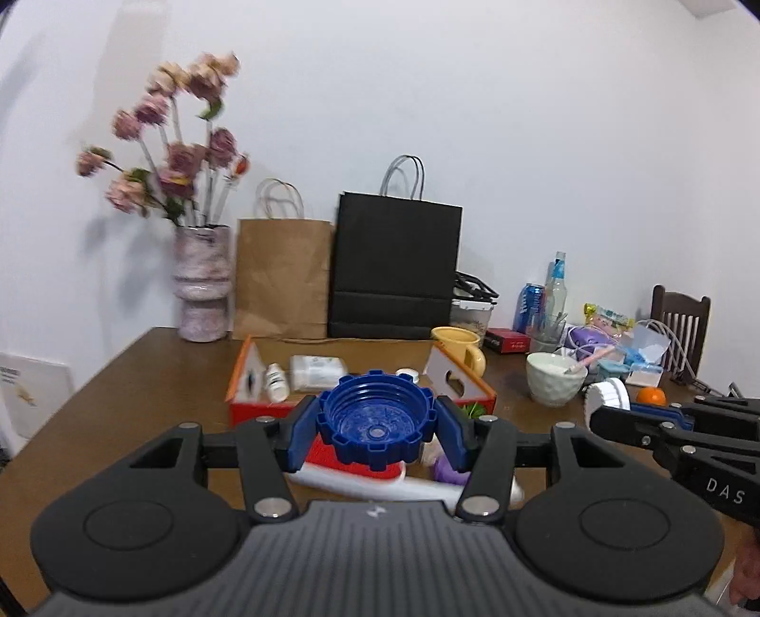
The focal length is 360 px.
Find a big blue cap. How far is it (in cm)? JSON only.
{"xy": [376, 423], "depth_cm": 14.6}
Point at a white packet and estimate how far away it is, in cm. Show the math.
Position in the image: (317, 370)
Edges: (289, 373), (347, 373)
Apparent size = 347 - 289 = 58 px
Real size ~ 8.8 cm
Distance from the camera = focal length * real size / apparent size = 360 * 8.8 / 58 = 54.6 cm
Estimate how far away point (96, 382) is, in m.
0.446
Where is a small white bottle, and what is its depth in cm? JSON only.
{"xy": [277, 381], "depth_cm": 50.8}
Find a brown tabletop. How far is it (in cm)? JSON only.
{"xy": [143, 380], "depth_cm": 49.2}
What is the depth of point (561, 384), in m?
0.537
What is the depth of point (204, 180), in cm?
64.7
